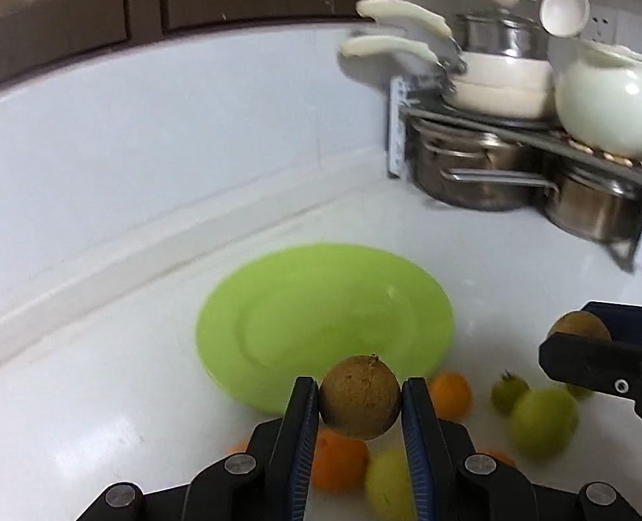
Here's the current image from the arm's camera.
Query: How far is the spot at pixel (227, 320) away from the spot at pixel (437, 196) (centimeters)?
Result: 36.1
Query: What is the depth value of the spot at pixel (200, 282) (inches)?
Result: 16.9
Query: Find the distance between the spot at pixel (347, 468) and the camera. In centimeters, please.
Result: 20.5
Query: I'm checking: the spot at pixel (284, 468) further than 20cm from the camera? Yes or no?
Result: No
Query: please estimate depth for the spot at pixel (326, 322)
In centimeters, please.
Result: 35.5
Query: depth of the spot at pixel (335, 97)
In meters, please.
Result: 0.530
